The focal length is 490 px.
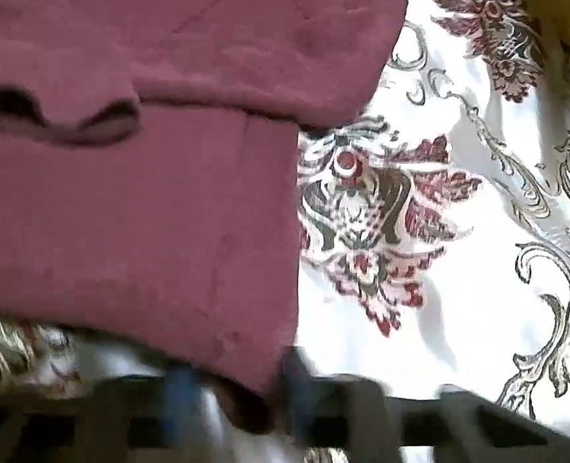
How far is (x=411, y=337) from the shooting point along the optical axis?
0.223 meters

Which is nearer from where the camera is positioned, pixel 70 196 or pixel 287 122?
pixel 70 196

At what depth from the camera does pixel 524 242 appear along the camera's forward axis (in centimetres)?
22.8

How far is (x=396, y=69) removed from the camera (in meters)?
0.384

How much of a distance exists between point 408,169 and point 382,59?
0.134 meters

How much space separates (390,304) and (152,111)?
0.520 feet

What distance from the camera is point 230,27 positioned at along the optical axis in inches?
14.35

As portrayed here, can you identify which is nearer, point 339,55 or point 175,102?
point 175,102

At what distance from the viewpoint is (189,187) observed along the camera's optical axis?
21.4 cm

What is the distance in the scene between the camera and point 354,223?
274mm

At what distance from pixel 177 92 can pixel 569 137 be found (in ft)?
1.174

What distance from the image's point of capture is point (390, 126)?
334 mm

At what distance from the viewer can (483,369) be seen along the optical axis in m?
0.202

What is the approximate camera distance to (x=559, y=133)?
1.308 feet

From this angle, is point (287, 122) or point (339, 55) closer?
point (287, 122)

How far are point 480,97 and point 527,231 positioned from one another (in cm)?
19.2

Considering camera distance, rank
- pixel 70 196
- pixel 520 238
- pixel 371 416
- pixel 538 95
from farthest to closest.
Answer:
pixel 538 95, pixel 520 238, pixel 70 196, pixel 371 416

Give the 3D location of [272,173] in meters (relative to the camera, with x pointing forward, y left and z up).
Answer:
(0.251, 0.006, 0.030)

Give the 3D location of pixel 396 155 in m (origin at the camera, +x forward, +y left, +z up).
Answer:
(0.289, -0.068, 0.046)

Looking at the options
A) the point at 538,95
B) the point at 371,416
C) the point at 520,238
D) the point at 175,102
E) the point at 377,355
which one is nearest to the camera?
the point at 371,416

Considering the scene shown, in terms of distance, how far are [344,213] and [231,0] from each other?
23.7 cm

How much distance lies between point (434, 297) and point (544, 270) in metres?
0.058

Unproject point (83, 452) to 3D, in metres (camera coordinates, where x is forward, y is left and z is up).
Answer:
(0.062, 0.029, -0.033)
